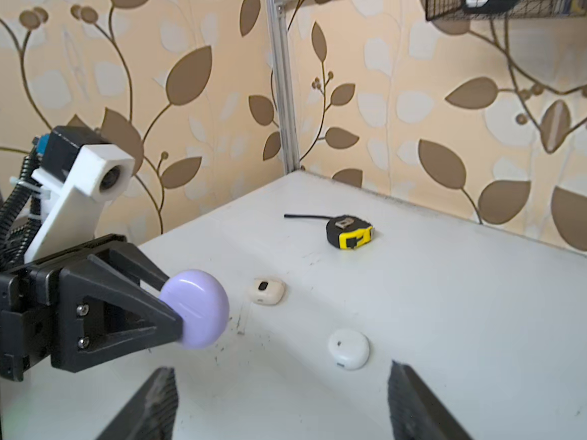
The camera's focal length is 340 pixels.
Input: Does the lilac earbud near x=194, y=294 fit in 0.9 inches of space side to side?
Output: no
